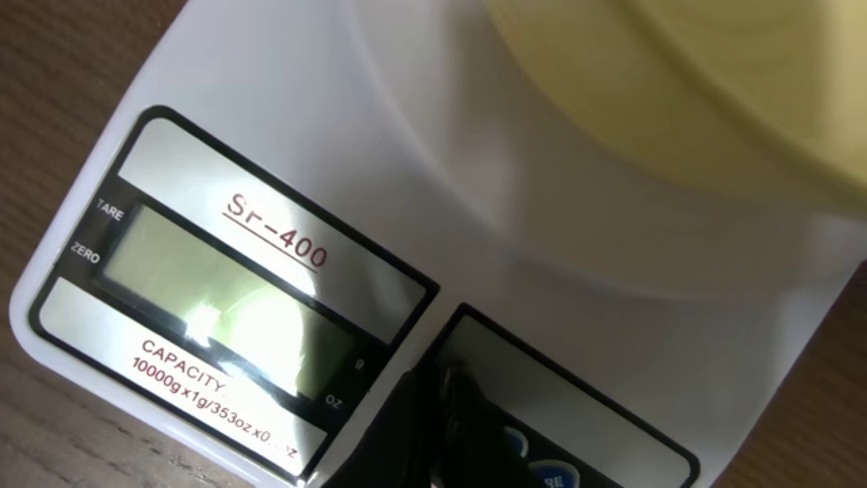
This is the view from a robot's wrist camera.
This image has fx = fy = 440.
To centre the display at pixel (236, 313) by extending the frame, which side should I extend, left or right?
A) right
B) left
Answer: B) left
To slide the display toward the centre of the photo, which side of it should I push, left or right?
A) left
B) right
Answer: A) left
